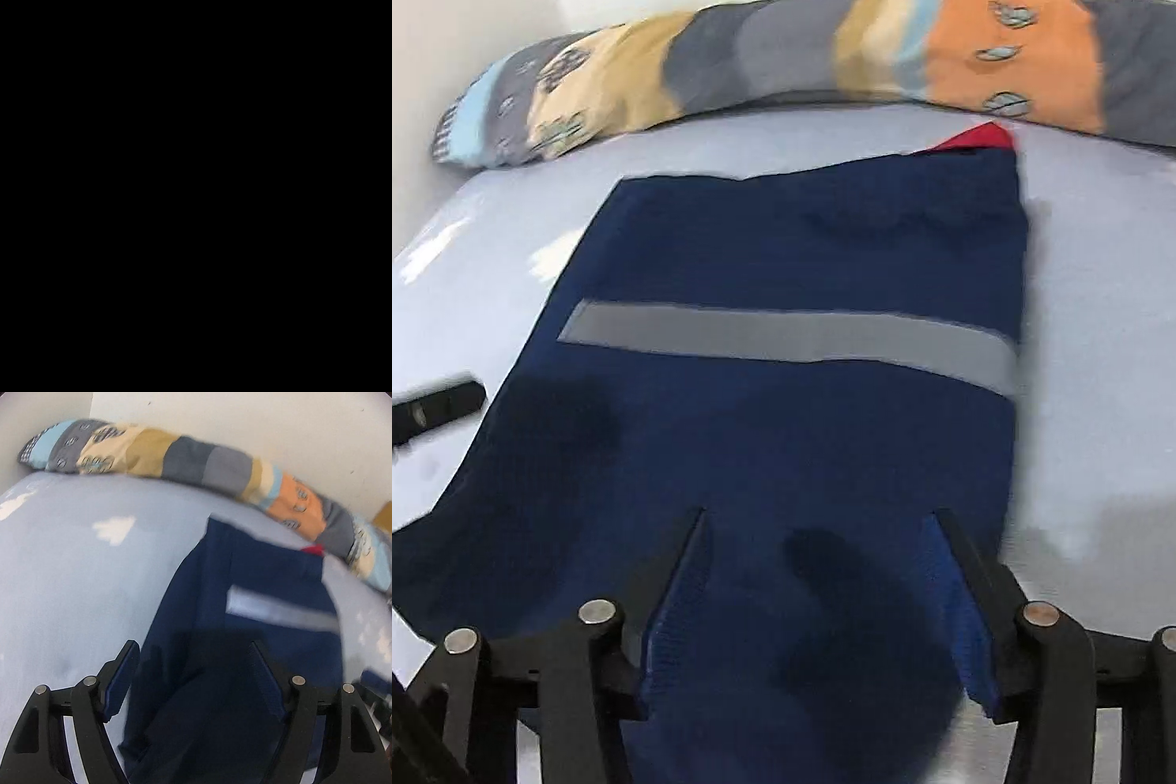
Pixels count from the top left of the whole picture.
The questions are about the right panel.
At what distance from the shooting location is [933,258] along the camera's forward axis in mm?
224

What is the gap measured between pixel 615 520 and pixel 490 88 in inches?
31.61

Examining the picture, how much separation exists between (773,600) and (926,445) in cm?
8.0

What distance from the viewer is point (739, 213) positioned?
0.262 m

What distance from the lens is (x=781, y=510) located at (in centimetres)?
17.1

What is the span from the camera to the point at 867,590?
15.1 centimetres

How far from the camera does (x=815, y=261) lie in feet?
0.769

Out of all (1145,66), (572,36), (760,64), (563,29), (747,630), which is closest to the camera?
(747,630)

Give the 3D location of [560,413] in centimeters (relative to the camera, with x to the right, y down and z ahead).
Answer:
(-10.6, 1.0, 21.4)

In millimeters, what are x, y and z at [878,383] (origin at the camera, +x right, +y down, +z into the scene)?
(37, -4, 191)

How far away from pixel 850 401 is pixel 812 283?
6.9 centimetres

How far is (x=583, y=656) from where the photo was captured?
2.49 inches

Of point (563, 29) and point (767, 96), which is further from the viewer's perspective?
point (563, 29)

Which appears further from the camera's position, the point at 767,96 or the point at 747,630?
the point at 767,96

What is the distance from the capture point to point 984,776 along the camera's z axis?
0.396 feet

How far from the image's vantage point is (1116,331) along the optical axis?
0.216 metres

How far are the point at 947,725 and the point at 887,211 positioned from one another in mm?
236

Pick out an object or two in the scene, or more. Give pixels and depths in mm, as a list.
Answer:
- long patchwork bolster (983, 57): 323 mm
- navy garment (777, 433): 188 mm
